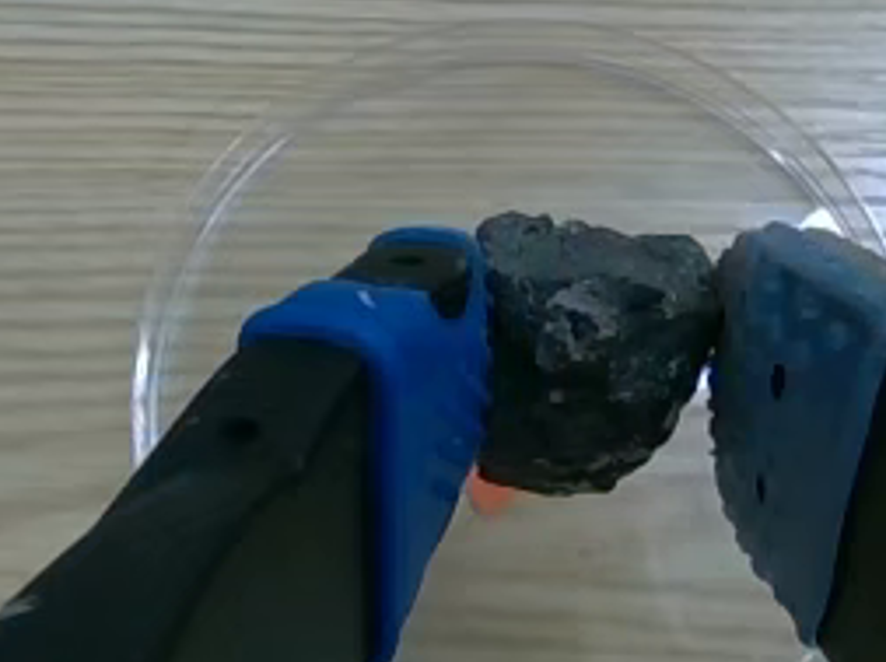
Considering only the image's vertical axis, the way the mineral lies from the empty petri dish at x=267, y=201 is down.
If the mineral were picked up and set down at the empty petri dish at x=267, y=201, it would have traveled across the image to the left.
